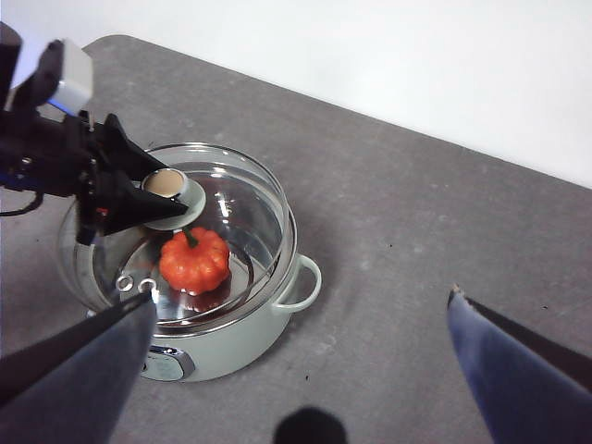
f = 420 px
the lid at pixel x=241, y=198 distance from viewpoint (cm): 52
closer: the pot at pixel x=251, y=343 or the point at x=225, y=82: pot at pixel x=251, y=343
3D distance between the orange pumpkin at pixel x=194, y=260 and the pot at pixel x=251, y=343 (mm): 113
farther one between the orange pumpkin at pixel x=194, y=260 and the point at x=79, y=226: orange pumpkin at pixel x=194, y=260
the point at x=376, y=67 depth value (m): 0.77
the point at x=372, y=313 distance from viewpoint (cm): 56
